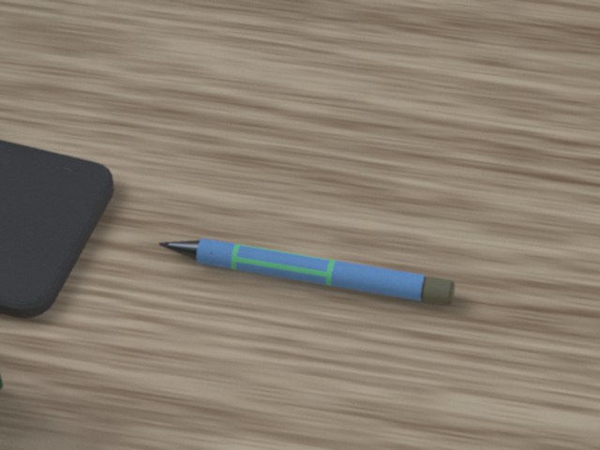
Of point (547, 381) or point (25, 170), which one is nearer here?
point (547, 381)

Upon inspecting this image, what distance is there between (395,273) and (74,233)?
0.386 ft

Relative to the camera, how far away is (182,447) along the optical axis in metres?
0.703

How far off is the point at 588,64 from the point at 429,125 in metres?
0.071

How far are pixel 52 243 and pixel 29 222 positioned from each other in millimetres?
14

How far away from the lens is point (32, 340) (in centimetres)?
73.6

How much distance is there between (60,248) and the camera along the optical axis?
0.753m

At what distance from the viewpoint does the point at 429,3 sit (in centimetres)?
84.7

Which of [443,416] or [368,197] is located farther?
[368,197]

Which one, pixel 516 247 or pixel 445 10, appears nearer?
pixel 516 247

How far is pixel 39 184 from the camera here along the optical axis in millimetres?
775

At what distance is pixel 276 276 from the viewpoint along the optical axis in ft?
2.458

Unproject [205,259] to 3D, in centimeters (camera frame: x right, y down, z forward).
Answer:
(-3.4, 1.2, 75.1)

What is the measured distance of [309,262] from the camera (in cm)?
74.4

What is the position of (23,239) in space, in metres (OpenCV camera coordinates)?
(-0.100, 0.005, 0.757)

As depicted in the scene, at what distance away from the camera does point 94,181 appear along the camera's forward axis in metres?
0.775

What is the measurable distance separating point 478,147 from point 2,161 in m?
0.179
